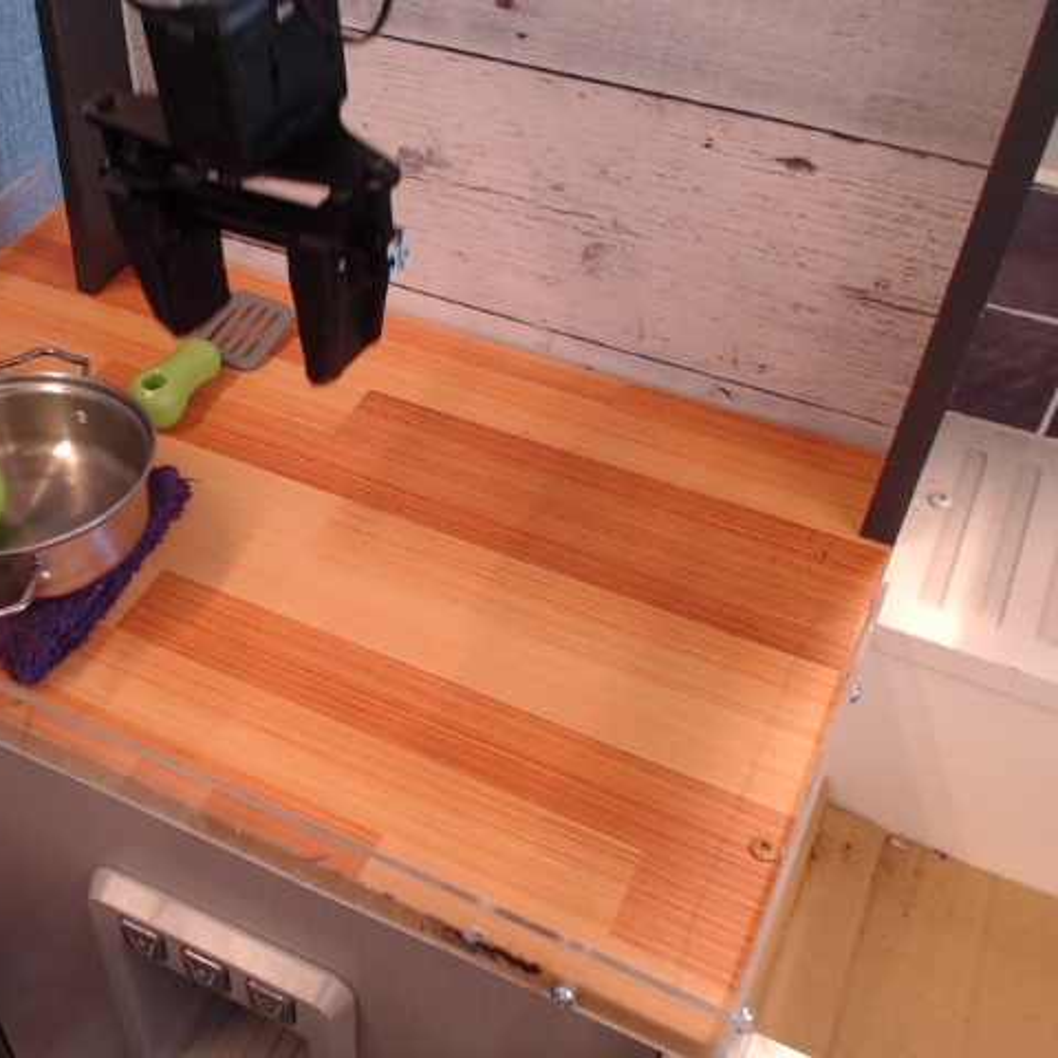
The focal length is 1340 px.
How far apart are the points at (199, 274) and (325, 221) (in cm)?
7.0
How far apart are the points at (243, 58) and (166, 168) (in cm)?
6.3
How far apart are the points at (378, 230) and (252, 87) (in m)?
0.047
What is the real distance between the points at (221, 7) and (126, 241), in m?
0.092
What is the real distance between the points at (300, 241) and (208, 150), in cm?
3.3
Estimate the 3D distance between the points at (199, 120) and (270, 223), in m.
0.034
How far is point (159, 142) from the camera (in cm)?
35.7
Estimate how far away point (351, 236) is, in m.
0.345
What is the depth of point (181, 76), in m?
0.335
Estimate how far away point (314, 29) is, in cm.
34.5
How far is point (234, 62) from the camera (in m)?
0.324
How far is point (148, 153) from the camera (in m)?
0.375
